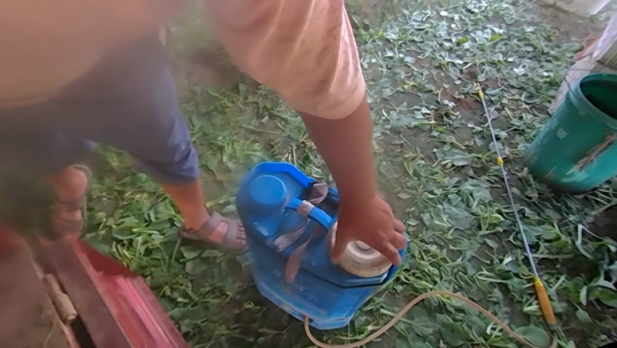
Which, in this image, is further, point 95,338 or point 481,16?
point 481,16

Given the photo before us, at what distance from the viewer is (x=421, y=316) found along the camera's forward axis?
944mm

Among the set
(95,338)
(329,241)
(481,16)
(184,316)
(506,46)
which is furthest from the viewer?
(481,16)

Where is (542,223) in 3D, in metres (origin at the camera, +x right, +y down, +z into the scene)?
(0.903, 0.191, 1.144)

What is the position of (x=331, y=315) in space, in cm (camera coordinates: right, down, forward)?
(6.1, 37.1, 78.0)

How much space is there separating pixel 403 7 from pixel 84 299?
2.274 metres

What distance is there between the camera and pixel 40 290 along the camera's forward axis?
0.456 m

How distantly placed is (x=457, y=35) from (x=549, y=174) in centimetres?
115.5

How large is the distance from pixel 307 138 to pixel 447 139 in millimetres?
666

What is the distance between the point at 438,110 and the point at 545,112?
0.555m

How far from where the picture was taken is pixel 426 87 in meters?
1.625

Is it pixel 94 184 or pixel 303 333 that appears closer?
pixel 303 333

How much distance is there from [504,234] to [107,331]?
1.208 meters

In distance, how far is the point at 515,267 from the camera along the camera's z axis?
3.345 feet

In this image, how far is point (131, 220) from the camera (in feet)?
3.593

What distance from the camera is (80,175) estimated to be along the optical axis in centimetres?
107.7

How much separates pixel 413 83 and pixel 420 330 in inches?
49.36

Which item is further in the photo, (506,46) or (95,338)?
(506,46)

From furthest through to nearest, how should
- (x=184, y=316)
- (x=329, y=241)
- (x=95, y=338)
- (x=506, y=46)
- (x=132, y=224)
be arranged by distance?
(x=506, y=46)
(x=132, y=224)
(x=184, y=316)
(x=329, y=241)
(x=95, y=338)

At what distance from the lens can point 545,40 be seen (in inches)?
71.72

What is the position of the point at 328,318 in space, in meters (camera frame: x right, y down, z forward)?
(0.053, 0.387, 0.798)

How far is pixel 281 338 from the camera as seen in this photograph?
2.892 feet

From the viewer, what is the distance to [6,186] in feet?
3.660
